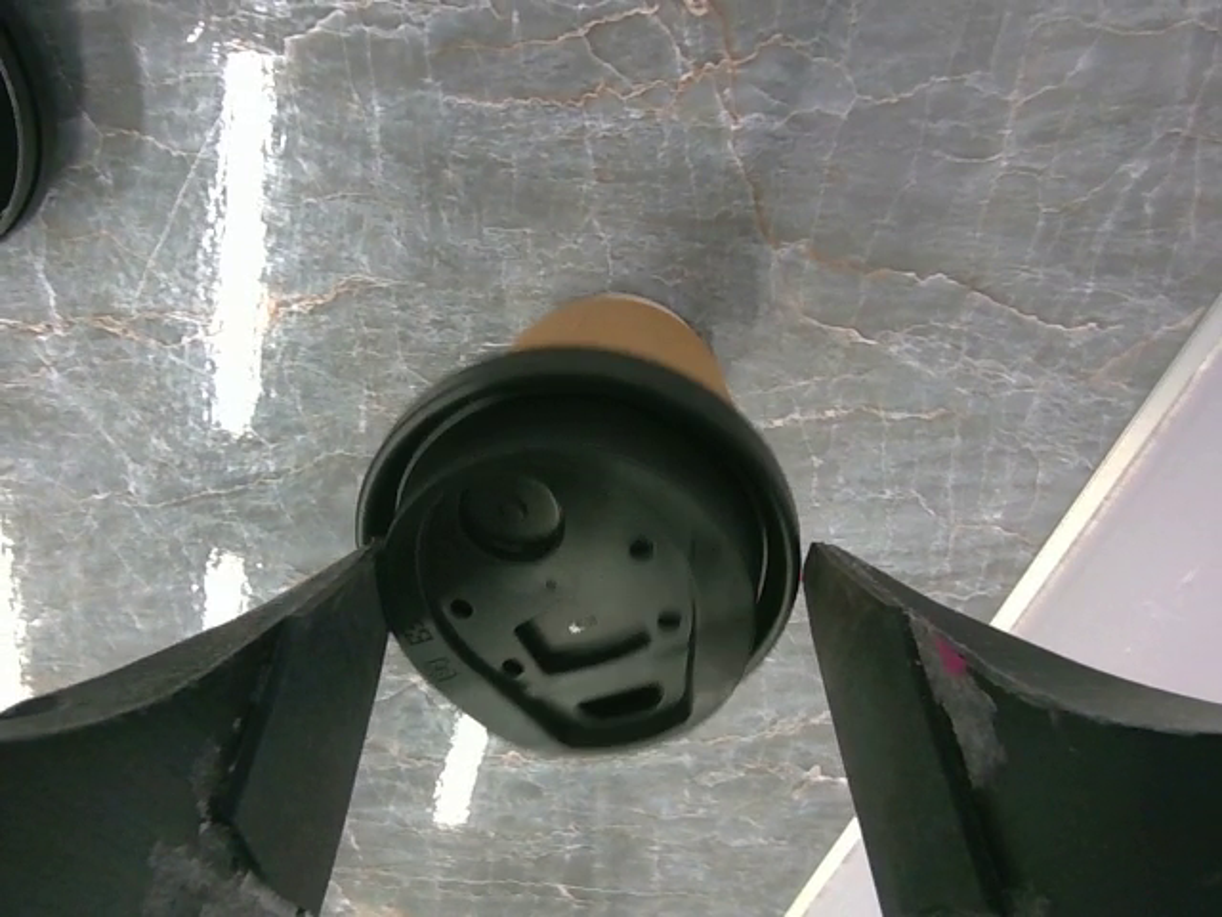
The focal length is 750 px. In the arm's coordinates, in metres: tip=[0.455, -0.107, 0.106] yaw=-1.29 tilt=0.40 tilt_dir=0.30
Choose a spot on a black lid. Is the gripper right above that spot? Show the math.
Black lid: pixel (583, 516)
Where the gripper would land: (597, 564)
Error right in the image ≈ -0.002 m
Error up in the image ≈ 0.018 m
Image right, in the arm's axes = (cos(yaw), sin(yaw)) = (cos(-1.29), sin(-1.29)) = (0.277, -0.961)
Image up, in the arm's axes = (-sin(yaw), cos(yaw)) = (0.961, 0.277)
Move = error right · image right + error up · image up = -0.002 · (0.277, -0.961) + 0.018 · (0.961, 0.277) = (0.017, 0.007) m
Target = tip + move = (0.455, -0.107) + (0.017, 0.007) = (0.472, -0.100) m
Length of the move = √(0.017² + 0.007²) = 0.018 m
Lined up (within 0.02 m)? 0.018 < 0.02, so yes
